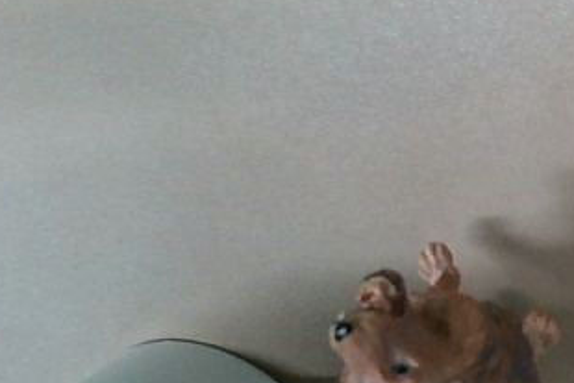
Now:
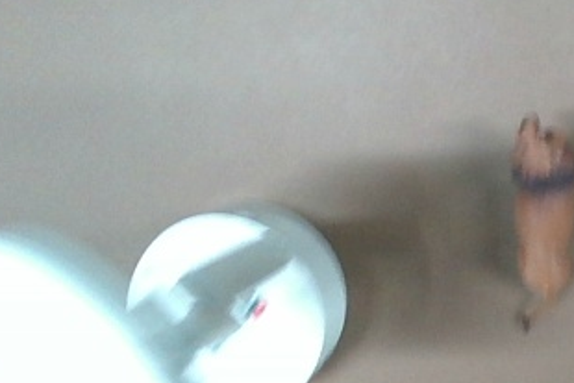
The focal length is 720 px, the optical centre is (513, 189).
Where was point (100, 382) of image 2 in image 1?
out of view
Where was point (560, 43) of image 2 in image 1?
out of view
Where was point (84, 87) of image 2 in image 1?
out of view
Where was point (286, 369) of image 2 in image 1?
out of view
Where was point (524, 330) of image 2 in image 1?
out of view
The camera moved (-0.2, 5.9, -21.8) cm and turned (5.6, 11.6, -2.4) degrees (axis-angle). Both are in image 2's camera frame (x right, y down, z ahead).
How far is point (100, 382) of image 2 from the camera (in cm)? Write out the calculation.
In image 1: out of view, so can't triangulate
Depth ≈ 20.9 cm
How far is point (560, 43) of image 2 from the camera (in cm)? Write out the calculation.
In image 1: out of view, so can't triangulate
Depth ≈ 38.8 cm
